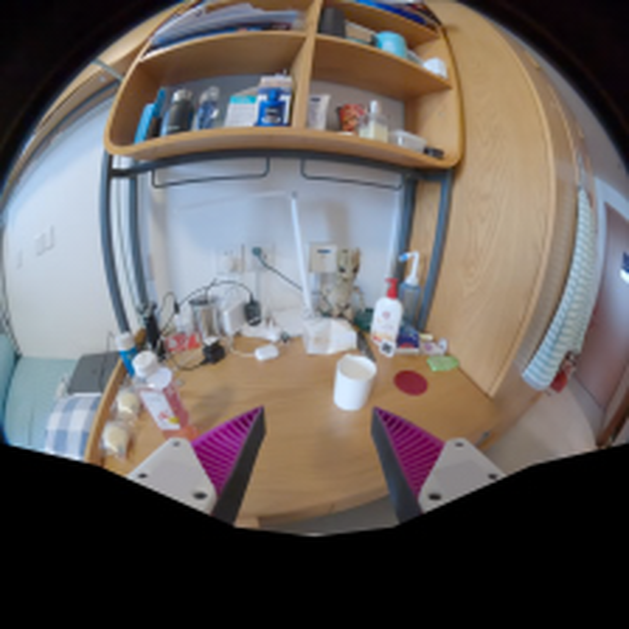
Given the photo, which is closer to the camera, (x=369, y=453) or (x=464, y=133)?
(x=369, y=453)

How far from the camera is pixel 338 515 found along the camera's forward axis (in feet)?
2.46

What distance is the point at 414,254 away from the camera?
64.4 centimetres

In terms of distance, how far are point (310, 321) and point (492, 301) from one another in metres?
0.48

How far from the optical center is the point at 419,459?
87 millimetres

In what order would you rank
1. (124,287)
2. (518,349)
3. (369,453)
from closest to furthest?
(369,453), (518,349), (124,287)

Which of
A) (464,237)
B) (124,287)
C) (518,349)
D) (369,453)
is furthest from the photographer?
(124,287)

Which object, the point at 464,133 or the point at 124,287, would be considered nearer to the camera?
the point at 464,133

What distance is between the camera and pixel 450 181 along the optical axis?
0.51m

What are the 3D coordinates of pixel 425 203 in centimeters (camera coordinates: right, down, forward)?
(33.9, -33.8, 64.6)

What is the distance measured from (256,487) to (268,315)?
558 millimetres

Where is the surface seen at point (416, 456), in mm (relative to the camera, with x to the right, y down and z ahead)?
(45, 64, 89)

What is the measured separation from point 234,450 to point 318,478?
1.007 feet

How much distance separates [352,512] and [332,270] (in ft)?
3.19

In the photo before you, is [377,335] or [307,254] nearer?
[377,335]

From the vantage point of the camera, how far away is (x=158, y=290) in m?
0.65

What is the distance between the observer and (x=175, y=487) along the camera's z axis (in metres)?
0.06

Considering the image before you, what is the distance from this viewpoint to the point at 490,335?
0.48 meters

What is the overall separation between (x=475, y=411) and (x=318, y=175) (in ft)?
2.45

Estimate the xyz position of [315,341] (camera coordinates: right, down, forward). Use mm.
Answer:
(2, 68, 607)

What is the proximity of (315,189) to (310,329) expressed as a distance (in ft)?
1.32

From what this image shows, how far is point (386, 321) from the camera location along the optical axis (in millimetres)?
632

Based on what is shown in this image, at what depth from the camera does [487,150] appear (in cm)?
36.8
